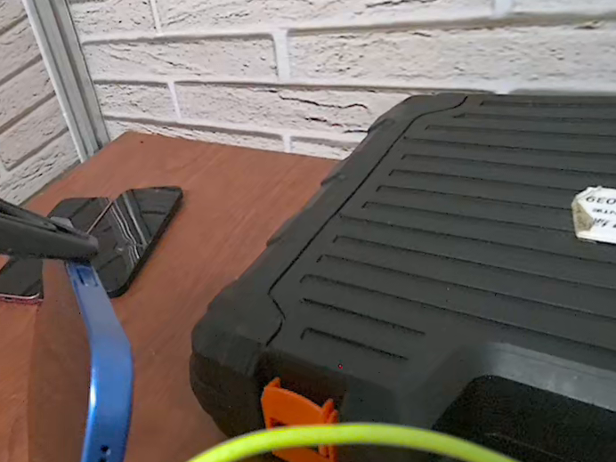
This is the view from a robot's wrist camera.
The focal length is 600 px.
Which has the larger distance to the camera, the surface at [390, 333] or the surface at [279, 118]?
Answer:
the surface at [279, 118]
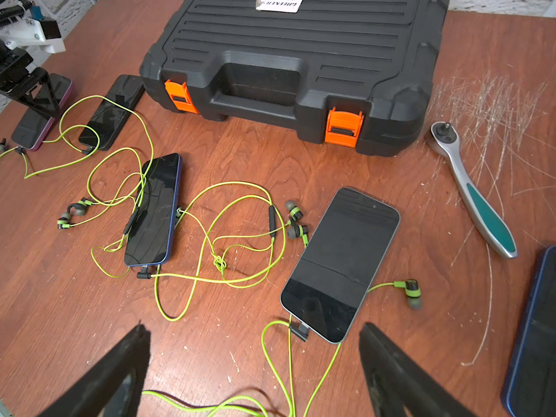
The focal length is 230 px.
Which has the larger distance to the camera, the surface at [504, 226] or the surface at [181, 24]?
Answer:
the surface at [181, 24]
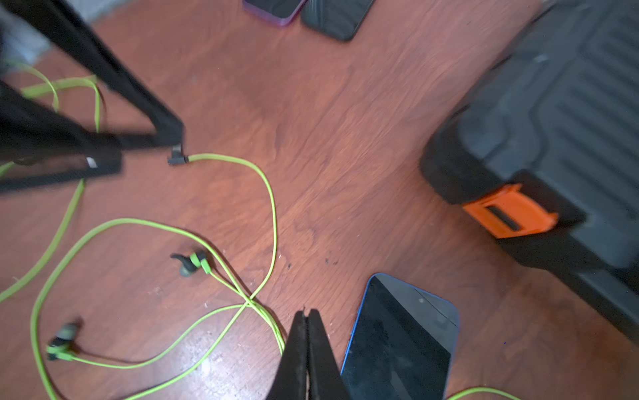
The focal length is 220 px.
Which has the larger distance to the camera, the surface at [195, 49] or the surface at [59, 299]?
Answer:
the surface at [195, 49]
